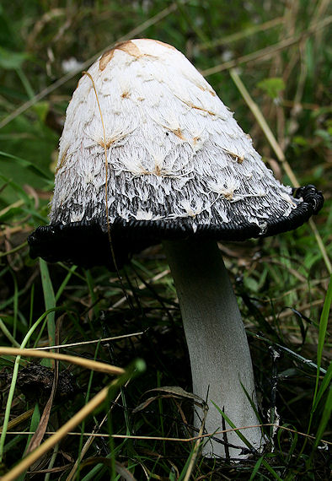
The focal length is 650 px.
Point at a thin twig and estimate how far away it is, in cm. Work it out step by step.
Pixel: (174, 439)
Edges: (9, 434), (330, 441)
Size in pixels = sqrt((330 - 9)^2 + (441 - 434)^2) = 321 px
Real size: about 7.5 cm
Distance = focal length * real size / size in pixels = 650 * 7.5 / 321 = 15.2 cm
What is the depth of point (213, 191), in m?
0.150
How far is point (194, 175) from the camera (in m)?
0.151
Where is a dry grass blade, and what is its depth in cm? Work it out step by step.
Pixel: (50, 400)
Edges: (31, 451), (63, 314)
Size in pixels = sqrt((63 - 31)^2 + (451 - 314)^2) = 141 px
Real size: about 3.2 cm
Distance = focal length * real size / size in pixels = 650 * 3.2 / 141 = 14.8 cm
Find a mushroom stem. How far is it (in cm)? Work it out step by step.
Pixel: (215, 341)
Edges: (191, 240), (238, 456)
Size in pixels = sqrt((238 - 191)^2 + (456 - 240)^2) = 221 px
Real size: about 5.8 cm
Distance = focal length * real size / size in pixels = 650 * 5.8 / 221 = 17.1 cm
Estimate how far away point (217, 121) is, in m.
0.159
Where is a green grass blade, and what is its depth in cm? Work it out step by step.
Pixel: (48, 300)
Edges: (42, 259), (53, 345)
Size in pixels = sqrt((53 - 42)^2 + (345 - 259)^2) = 87 px
Real size: about 2.5 cm
Distance = focal length * real size / size in pixels = 650 * 2.5 / 87 = 18.7 cm
